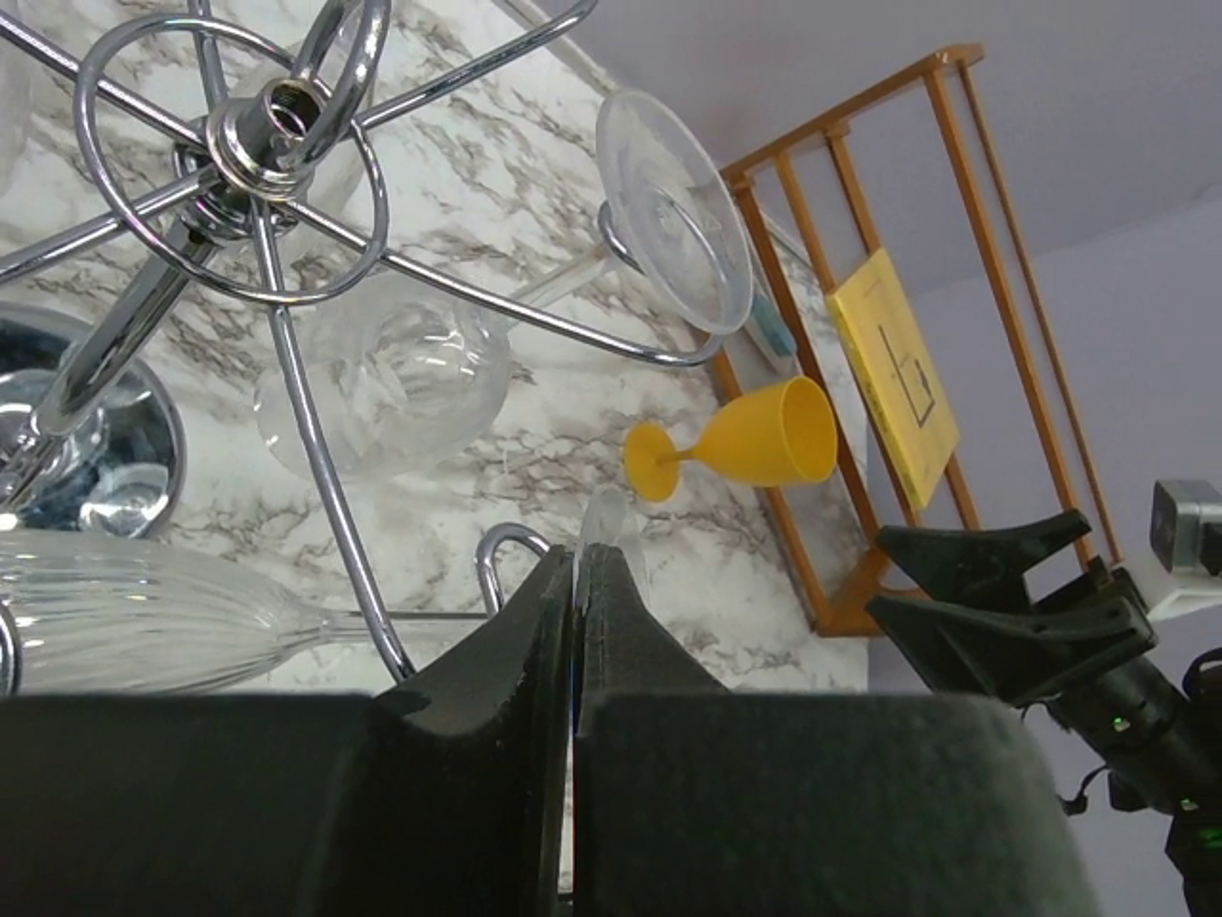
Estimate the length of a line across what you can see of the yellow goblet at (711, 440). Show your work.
Actual span ~ 18.2 cm
Edge pixels: (625, 452), (835, 425)
Span in the image = sqrt((835 - 625)**2 + (452 - 425)**2) = 212 px
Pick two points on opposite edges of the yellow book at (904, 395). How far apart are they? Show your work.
Actual span ~ 21.4 cm
Edge pixels: (855, 271), (938, 481)
Span in the image = sqrt((938 - 855)**2 + (481 - 271)**2) = 226 px
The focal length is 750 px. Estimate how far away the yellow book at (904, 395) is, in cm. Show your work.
Depth = focal length * actual span / span in the image = 750 * 21.4 / 226 = 71.0 cm
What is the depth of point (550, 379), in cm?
61.9
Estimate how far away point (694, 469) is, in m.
0.732
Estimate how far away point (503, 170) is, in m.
0.621
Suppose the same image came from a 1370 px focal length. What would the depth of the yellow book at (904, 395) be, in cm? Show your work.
Depth = focal length * actual span / span in the image = 1370 * 21.4 / 226 = 129.7 cm
